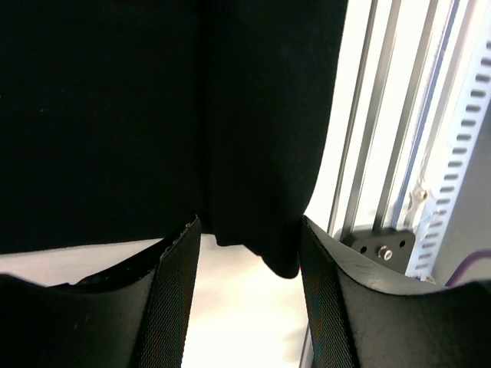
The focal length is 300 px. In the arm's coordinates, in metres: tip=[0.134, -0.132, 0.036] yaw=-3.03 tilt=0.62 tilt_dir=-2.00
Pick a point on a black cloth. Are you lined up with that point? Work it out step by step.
Black cloth: pixel (152, 113)
Where the gripper would land if lowered vertically: (237, 210)
Gap right in the image ≈ -0.037 m
Gap up in the image ≈ 0.052 m
Image right, in the arm's axes = (cos(yaw), sin(yaw)) = (cos(-3.03), sin(-3.03)) = (-0.994, -0.111)
Image up, in the arm's axes = (-sin(yaw), cos(yaw)) = (0.111, -0.994)
Move = gap right × image right + gap up × image up = -0.037 × (-0.994, -0.111) + 0.052 × (0.111, -0.994) = (0.043, -0.048) m
New position = tip + move = (0.134, -0.132) + (0.043, -0.048) = (0.177, -0.180) m
Distance to move = √(0.043² + (-0.048)²) = 0.064 m
Lined up (within 0.02 m)? 0.064 ≥ 0.02, so no
